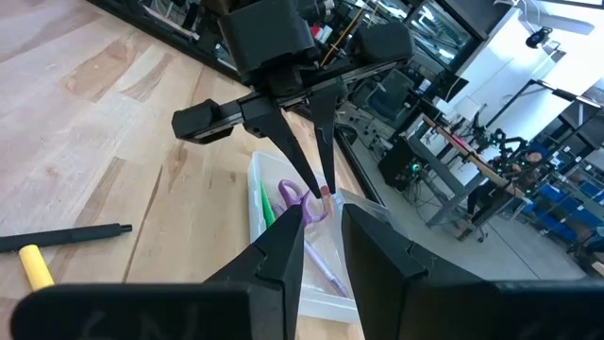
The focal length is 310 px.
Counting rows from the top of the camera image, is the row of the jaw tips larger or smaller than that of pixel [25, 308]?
The row number is smaller for the jaw tips.
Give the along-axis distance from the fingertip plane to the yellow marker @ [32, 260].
5.8 centimetres from the fingertips.
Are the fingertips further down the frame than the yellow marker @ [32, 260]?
No.
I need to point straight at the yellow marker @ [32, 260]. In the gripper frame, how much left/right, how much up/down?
The gripper should go 17.3 centimetres to the left and 6.1 centimetres down.
